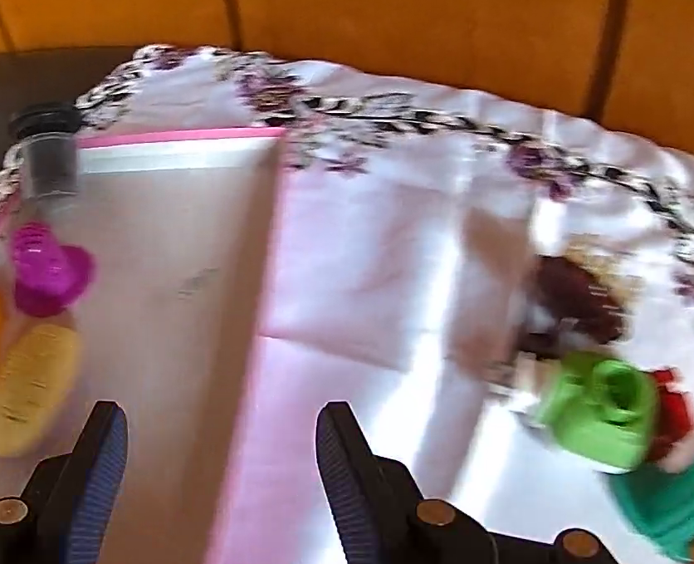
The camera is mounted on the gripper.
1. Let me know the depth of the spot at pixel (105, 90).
43.3 cm
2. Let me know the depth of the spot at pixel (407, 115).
39.4 cm
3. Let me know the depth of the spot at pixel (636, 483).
21.3 cm
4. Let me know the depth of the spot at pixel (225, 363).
24.3 cm
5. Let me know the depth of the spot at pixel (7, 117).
42.7 cm
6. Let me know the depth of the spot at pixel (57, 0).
50.5 cm
